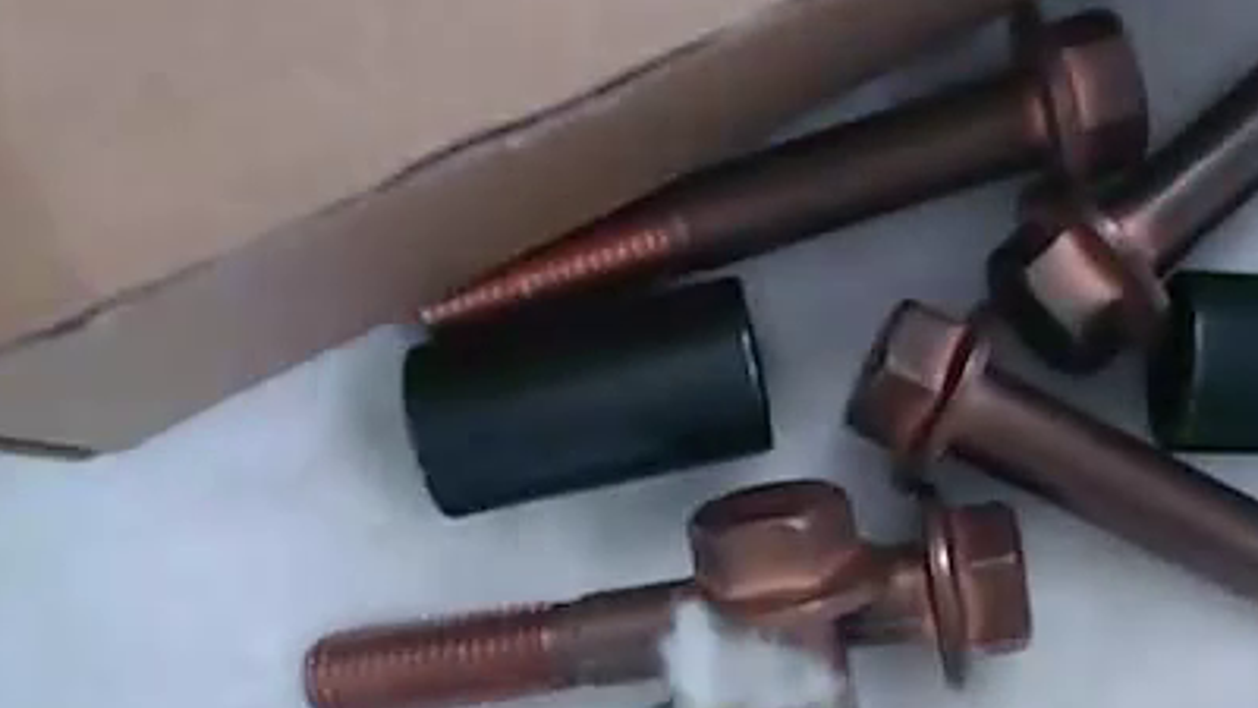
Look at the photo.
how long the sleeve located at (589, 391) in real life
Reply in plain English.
The actual length of the sleeve located at (589, 391) is close to 3.7cm.
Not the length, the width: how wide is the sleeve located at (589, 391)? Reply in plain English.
Measured across, the sleeve located at (589, 391) comes to 2.1cm.
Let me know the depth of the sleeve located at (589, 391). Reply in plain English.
The sleeve located at (589, 391) is at a depth of 14.6cm.
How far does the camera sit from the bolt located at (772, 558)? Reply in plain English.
The bolt located at (772, 558) has a depth from the camera of 14.3cm.
